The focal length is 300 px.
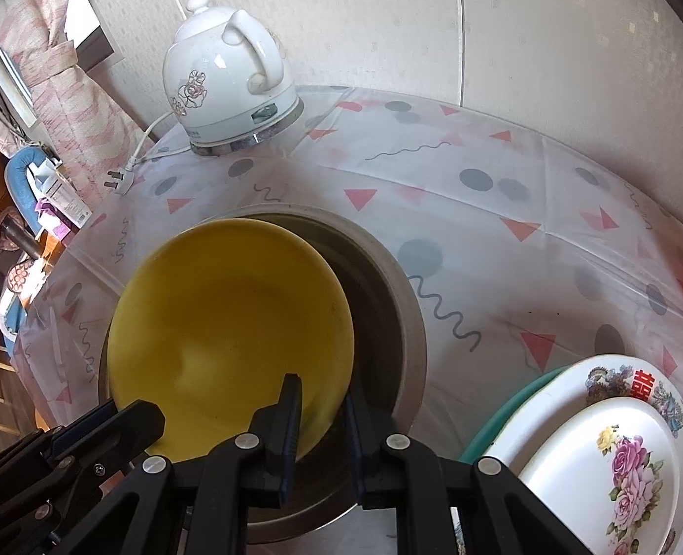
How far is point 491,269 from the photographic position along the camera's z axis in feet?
0.617

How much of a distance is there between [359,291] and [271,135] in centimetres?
25.3

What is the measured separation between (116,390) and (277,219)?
124 millimetres

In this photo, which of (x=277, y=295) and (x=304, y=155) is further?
(x=304, y=155)

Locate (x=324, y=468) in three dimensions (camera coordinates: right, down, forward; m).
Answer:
(-0.006, 0.073, 0.099)

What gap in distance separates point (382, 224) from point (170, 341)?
0.161m

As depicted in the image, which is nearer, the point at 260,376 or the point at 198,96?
the point at 260,376

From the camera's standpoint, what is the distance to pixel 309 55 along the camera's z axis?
0.330m

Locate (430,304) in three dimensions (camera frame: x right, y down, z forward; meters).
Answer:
(0.055, 0.016, 0.181)

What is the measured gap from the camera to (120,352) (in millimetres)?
115

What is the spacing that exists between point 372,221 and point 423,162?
87 mm

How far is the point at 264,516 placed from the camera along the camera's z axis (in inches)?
3.42

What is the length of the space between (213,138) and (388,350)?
0.305 meters

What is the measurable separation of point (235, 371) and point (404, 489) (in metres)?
0.111

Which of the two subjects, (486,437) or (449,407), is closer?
(486,437)

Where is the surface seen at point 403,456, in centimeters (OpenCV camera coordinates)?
(1.7, 4.7, 7.0)

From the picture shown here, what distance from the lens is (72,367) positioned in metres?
0.186

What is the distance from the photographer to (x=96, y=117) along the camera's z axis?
1.103ft

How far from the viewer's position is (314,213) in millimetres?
162

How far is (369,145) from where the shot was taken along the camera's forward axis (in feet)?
0.904

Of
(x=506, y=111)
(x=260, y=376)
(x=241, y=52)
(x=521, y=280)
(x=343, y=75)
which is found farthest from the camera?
(x=343, y=75)

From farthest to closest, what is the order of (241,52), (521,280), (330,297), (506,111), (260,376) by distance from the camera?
(506,111) > (241,52) > (521,280) > (260,376) > (330,297)

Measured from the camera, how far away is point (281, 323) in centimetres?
14.9
